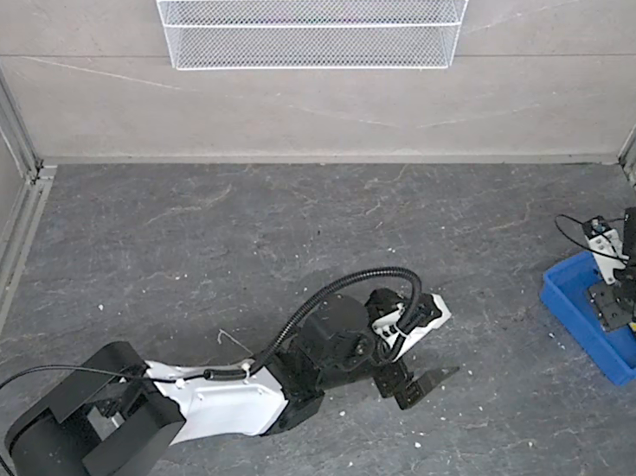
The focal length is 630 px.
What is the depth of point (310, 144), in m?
1.244
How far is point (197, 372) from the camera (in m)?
0.549
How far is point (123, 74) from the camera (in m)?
1.118
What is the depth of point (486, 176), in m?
1.218
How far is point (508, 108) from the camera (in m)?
1.187
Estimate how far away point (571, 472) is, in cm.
86.1
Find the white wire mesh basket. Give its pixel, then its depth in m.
(209, 22), 0.959 m
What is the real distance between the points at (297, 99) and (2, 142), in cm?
56.0
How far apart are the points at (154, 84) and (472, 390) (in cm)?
75.0
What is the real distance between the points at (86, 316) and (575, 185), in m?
0.917
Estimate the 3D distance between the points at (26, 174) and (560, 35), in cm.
103.5
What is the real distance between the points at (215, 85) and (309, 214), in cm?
29.0
